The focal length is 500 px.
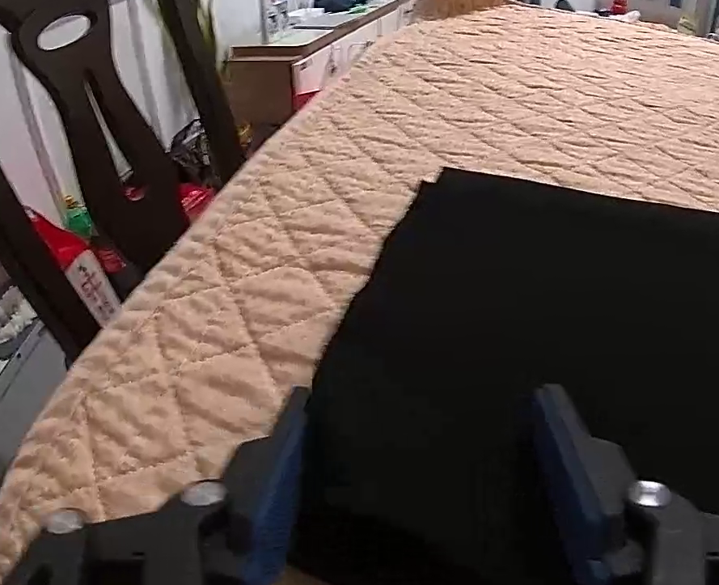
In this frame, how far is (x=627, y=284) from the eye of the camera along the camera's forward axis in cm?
15.1

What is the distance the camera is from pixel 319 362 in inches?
5.63

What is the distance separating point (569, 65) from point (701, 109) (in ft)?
0.39

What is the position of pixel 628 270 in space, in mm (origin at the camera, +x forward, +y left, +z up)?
(156, -94, 7)

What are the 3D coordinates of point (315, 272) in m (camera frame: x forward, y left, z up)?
(0.177, 0.016, 0.007)

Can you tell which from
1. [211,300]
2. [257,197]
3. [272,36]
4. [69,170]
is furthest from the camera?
[272,36]

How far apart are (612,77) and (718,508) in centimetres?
35.7

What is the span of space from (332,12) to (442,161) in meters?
2.12

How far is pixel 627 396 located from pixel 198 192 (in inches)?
54.57

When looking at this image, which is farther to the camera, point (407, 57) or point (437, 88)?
point (407, 57)

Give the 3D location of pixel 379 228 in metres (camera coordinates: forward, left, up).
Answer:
(0.194, -0.008, 0.025)

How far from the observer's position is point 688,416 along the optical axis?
11.1 centimetres

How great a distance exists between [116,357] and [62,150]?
4.491 feet

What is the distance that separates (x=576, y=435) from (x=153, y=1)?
166.7cm

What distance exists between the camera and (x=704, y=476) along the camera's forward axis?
9.8cm

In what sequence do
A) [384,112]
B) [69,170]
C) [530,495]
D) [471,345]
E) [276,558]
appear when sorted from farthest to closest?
[69,170]
[384,112]
[471,345]
[530,495]
[276,558]

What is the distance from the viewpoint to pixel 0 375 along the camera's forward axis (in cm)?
86.4

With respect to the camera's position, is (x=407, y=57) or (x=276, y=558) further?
(x=407, y=57)

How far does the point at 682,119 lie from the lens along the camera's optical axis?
275mm

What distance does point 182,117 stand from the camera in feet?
5.23

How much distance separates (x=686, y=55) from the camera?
422 mm

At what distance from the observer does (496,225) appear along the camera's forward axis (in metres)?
0.18

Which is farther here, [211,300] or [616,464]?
[211,300]
